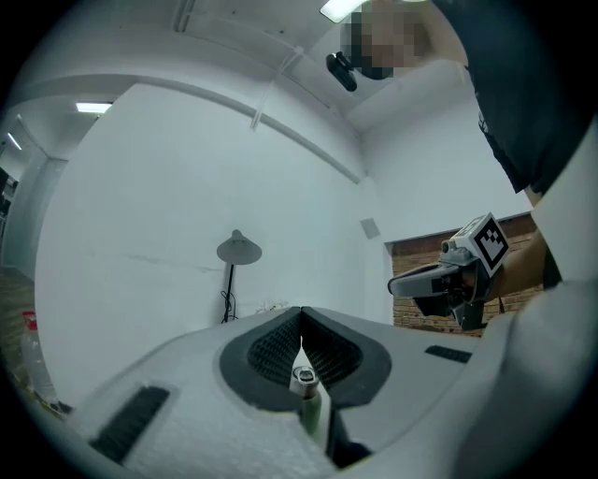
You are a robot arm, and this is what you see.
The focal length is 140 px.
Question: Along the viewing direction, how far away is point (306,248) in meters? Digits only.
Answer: 0.90

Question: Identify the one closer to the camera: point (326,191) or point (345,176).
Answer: point (326,191)

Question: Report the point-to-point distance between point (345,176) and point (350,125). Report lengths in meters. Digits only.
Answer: 1.04

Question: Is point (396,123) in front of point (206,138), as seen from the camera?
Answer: No

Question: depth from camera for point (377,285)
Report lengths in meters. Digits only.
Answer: 1.22

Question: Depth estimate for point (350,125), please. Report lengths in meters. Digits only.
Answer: 1.63

